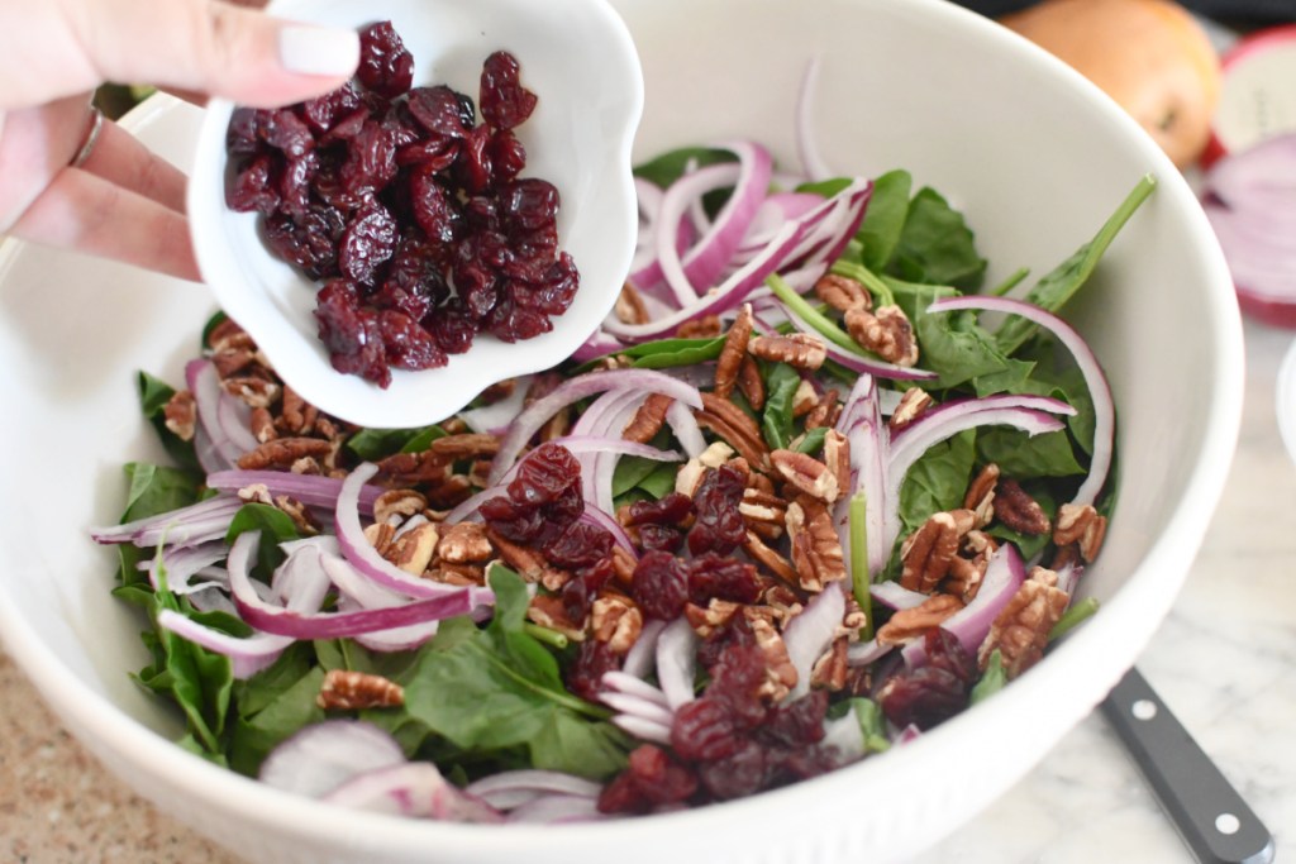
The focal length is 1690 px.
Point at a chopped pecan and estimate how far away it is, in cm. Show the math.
Location: (1025, 624)
Endpoints: (984, 667), (1056, 573)
Apparent span = sqrt((1056 - 984)^2 + (667 - 573)^2) = 118 px
Actual span: about 2.6 cm
Distance = focal length * actual span / apparent span = 1690 * 2.6 / 118 = 37.2 cm
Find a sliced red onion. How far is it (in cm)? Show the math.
Location: (580, 392)
Endpoints: (499, 447), (667, 375)
Apparent span = sqrt((667 - 499)^2 + (447 - 375)^2) = 183 px
Actual span: about 4.7 cm
Distance = focal length * actual span / apparent span = 1690 * 4.7 / 183 = 43.4 cm
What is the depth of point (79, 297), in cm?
41.8
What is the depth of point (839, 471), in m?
0.405
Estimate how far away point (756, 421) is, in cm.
43.3
